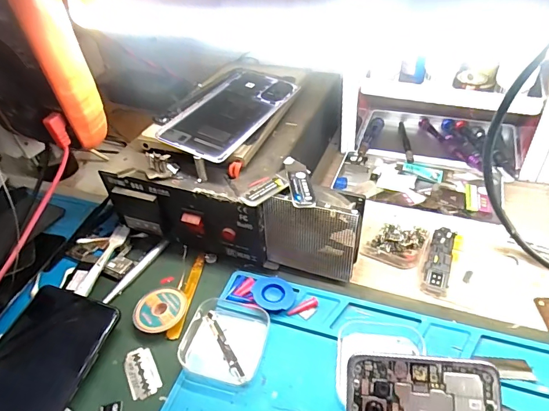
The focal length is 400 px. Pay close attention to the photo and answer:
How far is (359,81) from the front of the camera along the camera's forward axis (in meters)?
0.444

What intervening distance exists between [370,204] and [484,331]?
170 mm

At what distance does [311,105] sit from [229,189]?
0.159 meters

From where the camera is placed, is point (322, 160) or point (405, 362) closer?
point (405, 362)

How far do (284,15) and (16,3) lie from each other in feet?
1.663

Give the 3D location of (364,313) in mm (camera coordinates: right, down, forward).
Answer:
(75, 90, 330)

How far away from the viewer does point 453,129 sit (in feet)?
1.690

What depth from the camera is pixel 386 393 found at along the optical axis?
20.2cm

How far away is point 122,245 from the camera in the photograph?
1.315 ft

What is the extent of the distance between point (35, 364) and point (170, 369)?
0.324 ft

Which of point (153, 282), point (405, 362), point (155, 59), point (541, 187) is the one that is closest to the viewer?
point (405, 362)

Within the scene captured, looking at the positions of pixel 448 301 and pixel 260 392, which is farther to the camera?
pixel 448 301

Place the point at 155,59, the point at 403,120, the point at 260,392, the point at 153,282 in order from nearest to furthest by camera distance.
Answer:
the point at 260,392 → the point at 153,282 → the point at 155,59 → the point at 403,120

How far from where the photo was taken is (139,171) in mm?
357

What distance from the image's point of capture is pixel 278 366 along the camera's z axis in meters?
0.305

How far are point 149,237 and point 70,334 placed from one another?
0.420 ft

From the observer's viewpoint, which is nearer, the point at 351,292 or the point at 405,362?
the point at 405,362

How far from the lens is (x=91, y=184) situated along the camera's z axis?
1.524ft

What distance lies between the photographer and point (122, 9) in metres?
0.494

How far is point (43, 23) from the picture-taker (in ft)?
0.806

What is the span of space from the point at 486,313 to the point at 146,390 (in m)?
0.278

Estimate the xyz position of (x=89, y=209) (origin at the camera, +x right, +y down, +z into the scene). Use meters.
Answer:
(-0.206, 0.004, 0.443)

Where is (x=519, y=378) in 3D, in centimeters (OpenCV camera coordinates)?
(17.4, 12.3, 28.2)
